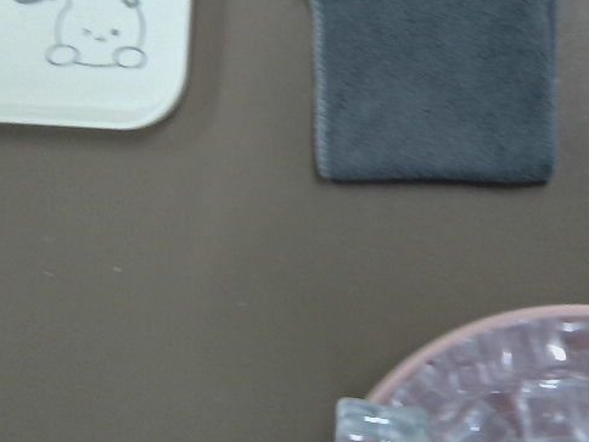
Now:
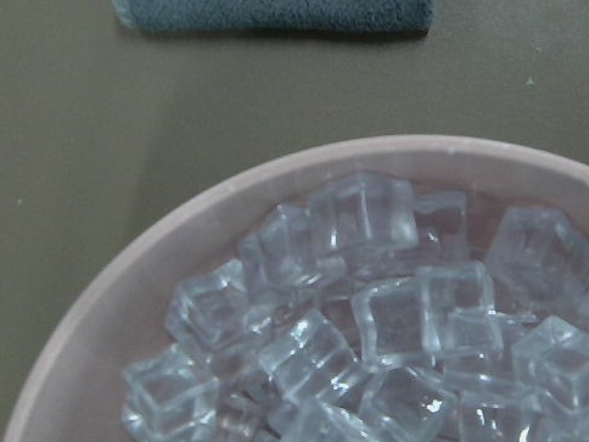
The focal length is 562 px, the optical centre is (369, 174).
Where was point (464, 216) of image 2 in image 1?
out of view
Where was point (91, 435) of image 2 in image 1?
out of view
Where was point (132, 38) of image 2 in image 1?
[324, 183]
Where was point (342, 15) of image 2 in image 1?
[486, 172]
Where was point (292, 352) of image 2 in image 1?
[466, 435]
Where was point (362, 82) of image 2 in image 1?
[498, 218]
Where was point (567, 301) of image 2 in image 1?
out of view
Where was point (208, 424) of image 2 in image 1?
out of view
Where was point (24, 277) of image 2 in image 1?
[242, 361]
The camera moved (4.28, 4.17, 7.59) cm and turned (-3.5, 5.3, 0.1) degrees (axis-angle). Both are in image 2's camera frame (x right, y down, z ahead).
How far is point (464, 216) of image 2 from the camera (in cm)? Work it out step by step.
Same point in image 1: out of view, so can't triangulate
Depth by eye ≈ 16.5 cm
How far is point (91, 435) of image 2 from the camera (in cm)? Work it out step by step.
Same point in image 1: out of view, so can't triangulate
Depth by eye ≈ 15.5 cm
